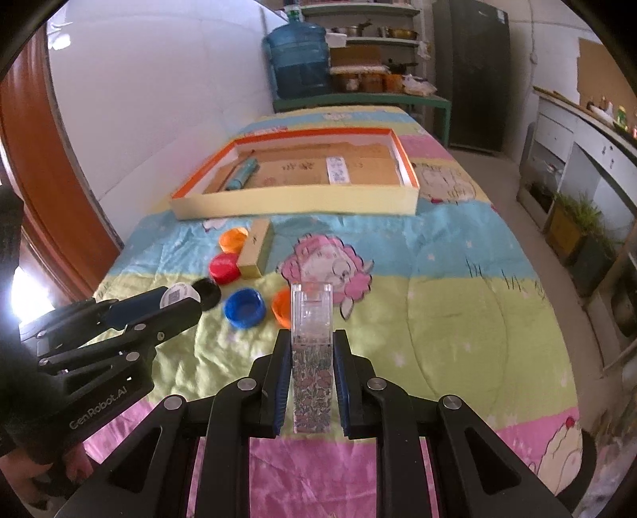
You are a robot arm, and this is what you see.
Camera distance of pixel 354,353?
Roughly 0.152 metres.

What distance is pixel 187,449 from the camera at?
Somewhere near 0.055 metres.

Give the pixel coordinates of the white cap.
180,294

